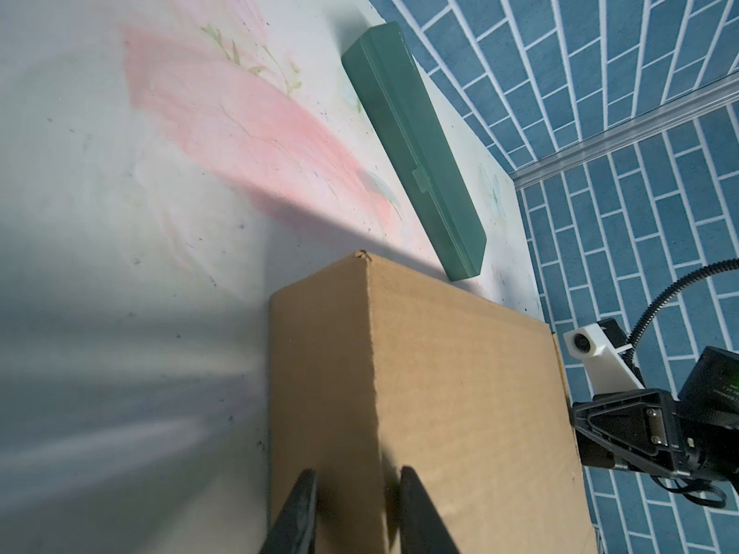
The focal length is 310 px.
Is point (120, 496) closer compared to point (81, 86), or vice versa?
point (120, 496)

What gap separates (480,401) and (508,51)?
1.501 ft

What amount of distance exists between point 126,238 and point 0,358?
0.139 feet

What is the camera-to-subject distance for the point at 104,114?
0.339 feet

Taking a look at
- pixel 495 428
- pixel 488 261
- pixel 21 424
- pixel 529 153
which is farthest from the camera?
pixel 529 153

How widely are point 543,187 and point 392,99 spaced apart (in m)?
0.663

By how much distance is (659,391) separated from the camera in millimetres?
291

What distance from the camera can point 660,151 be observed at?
65.4 centimetres

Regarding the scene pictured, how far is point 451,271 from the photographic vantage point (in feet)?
0.968

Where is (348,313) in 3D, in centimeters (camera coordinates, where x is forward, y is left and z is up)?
(10.1, 0.7, -1.2)

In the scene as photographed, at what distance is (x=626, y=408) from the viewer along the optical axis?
29.7 cm

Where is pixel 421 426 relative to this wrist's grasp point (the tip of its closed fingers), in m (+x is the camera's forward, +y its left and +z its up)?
(0.013, -0.023, 0.011)

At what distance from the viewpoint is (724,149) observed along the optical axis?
60.4 cm

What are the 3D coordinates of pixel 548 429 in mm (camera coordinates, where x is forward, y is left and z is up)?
(231, -133, -108)

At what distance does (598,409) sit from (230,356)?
349 mm

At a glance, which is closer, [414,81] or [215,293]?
[215,293]

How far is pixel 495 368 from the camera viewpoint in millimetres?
175

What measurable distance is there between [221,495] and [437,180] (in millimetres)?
238

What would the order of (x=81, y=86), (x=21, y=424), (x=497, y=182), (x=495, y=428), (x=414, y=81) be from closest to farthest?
1. (x=21, y=424)
2. (x=81, y=86)
3. (x=495, y=428)
4. (x=414, y=81)
5. (x=497, y=182)

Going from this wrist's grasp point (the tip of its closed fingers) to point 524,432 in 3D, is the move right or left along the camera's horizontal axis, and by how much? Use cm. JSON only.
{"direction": "right", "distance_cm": 10.1}

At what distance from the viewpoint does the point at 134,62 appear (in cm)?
11.6

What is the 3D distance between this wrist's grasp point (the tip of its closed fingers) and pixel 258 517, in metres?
0.045

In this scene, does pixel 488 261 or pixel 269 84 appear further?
pixel 488 261

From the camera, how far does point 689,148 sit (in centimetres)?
63.0

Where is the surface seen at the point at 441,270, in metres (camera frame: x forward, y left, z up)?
(0.292, -0.066, 0.003)

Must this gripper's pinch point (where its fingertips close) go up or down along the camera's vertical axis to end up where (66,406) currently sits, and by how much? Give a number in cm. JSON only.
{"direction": "up", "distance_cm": 2.7}

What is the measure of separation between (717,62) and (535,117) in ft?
0.880
